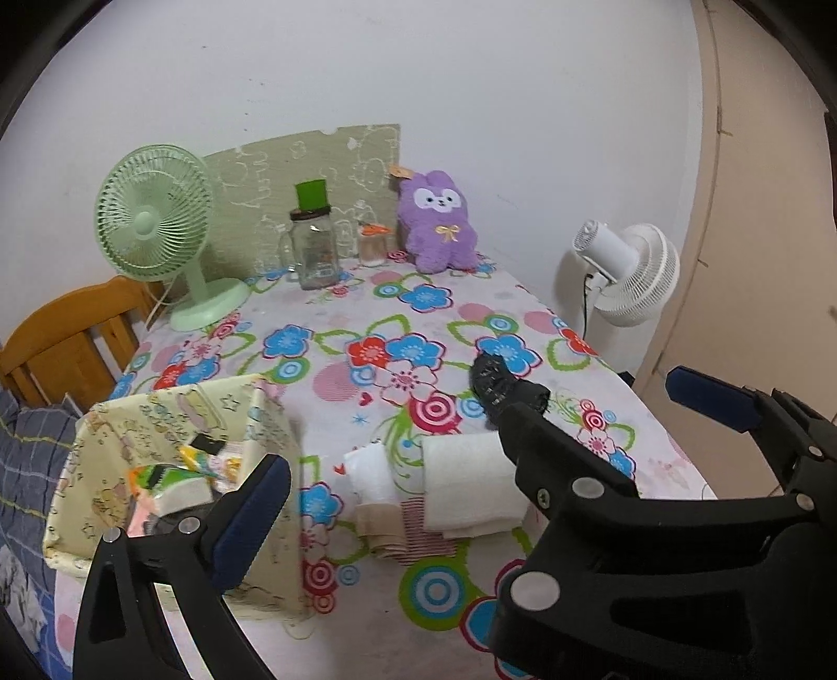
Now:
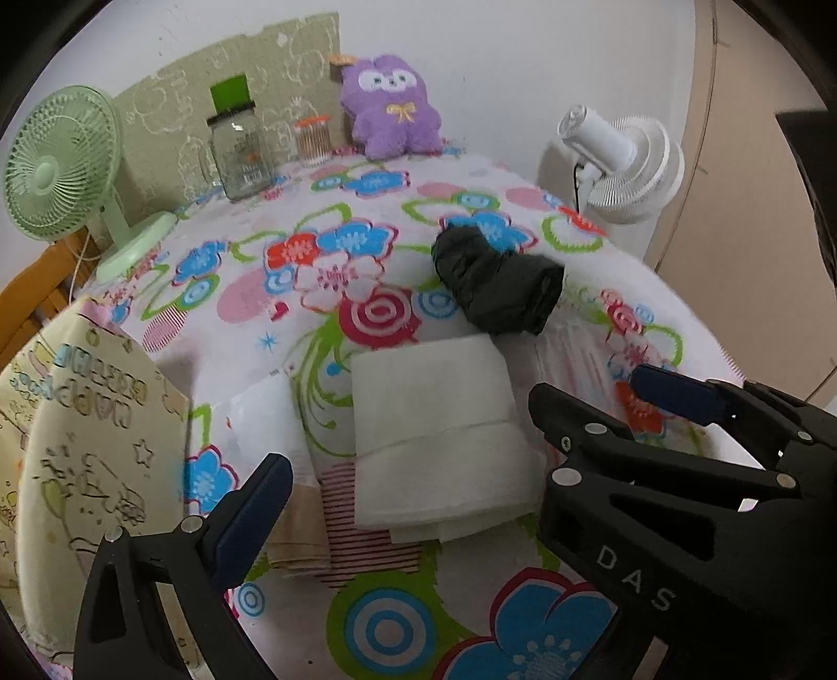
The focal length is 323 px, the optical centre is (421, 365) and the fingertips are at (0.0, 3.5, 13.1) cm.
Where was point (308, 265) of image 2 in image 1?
[383, 367]
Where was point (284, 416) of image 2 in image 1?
[383, 469]
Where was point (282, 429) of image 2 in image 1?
[381, 476]
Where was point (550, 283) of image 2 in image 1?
[542, 402]
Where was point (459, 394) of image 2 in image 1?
[485, 463]
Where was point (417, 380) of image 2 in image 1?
[462, 455]
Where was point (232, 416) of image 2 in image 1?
[346, 465]
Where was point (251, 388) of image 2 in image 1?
[360, 450]
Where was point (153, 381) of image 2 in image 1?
[289, 436]
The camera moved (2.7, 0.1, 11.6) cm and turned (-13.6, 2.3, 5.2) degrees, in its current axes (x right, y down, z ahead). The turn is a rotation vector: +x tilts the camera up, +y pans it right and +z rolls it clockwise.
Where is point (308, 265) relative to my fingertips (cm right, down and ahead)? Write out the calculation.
In image 1: (383, 367)
Lens distortion: too large to triangulate
Depth ≈ 23.3 cm
Right of the camera ≈ -8.9 cm
Down from the camera ≈ -7.8 cm
From the fingertips = (right, down, depth) - fingertips = (-8.9, -7.8, 23.3) - (0.0, 3.5, 13.1) = (-8.9, -11.3, 10.2) cm
Would the fingertips close on that exact spot? no
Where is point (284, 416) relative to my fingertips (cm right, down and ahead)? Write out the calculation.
In image 1: (383, 469)
Lens distortion: too large to triangulate
Depth ≈ 13.5 cm
Right of the camera ≈ -6.2 cm
Down from the camera ≈ 2.3 cm
From the fingertips = (right, down, depth) - fingertips = (-6.2, 2.3, 13.5) - (0.0, 3.5, 13.1) = (-6.2, -1.2, 0.4) cm
Would the fingertips close on that exact spot? no
